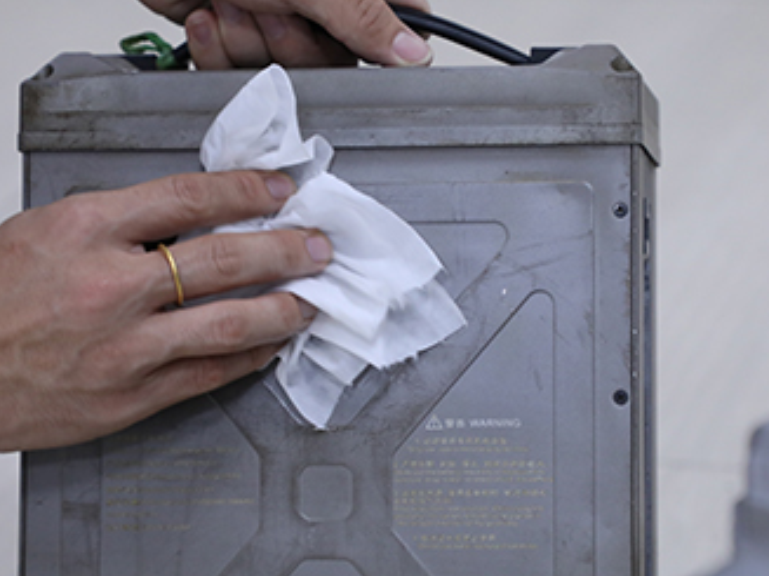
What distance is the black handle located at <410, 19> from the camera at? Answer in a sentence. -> I'd estimate 0.60 m.
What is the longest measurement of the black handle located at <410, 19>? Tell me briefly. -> Somewhere around 0.18 m.
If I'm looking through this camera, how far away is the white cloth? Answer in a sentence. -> The camera is 0.55 m from the white cloth.
